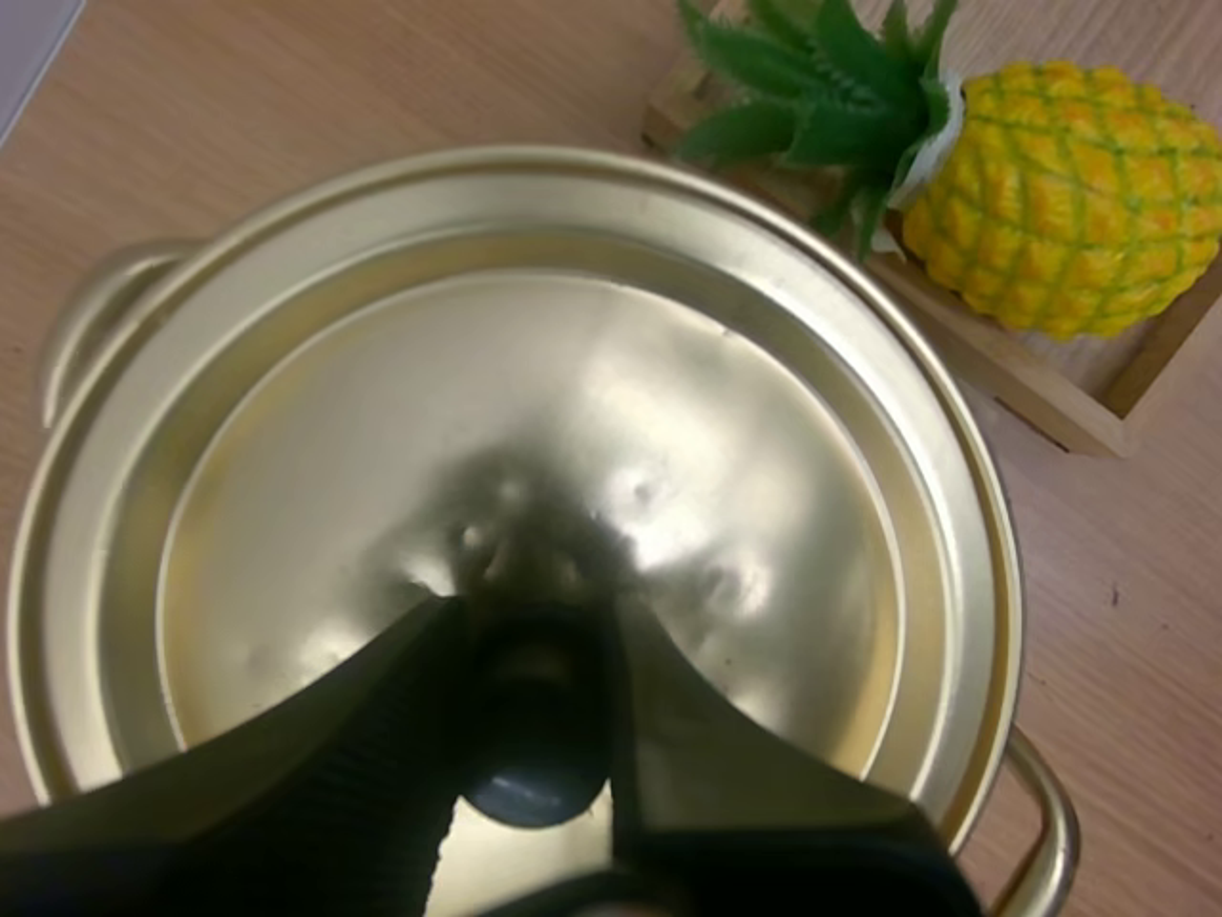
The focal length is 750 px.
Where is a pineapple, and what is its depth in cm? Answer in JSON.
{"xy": [1054, 190], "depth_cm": 15.2}
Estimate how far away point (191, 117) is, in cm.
20.9
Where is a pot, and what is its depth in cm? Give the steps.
Position in the image: (575, 371)
Edges: (47, 445), (1017, 558)
Size in the image = √((1017 - 47)² + (558 - 445)²) = 977 px
True size ≈ 16.8 cm
Depth = focal length × true size / size in the image = 750 × 16.8 / 977 = 12.9 cm
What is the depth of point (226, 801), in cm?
6.4
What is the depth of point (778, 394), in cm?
13.5
